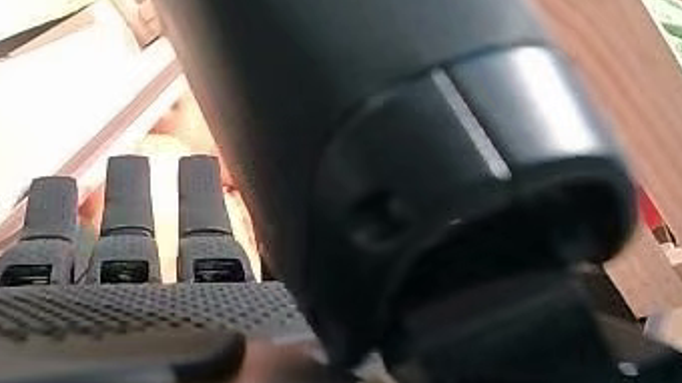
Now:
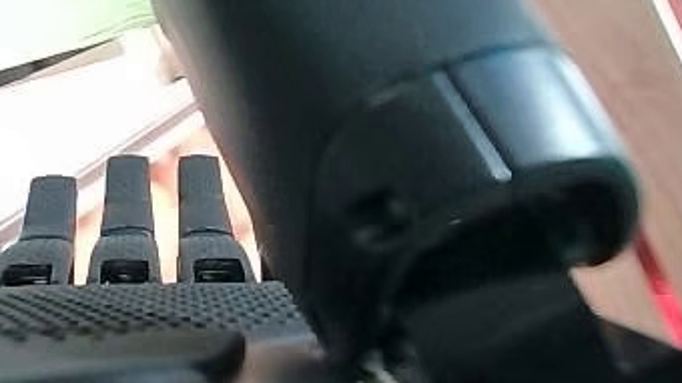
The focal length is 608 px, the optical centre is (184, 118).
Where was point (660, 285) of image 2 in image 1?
hidden
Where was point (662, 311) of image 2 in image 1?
hidden
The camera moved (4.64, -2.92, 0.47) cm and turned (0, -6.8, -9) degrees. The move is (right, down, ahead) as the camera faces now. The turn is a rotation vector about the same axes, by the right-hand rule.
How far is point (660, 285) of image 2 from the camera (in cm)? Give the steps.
Match in image 1: hidden, so can't triangulate
Depth: about 42.7 cm
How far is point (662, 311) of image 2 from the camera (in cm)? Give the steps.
Match in image 1: hidden, so can't triangulate
Depth: about 43.2 cm
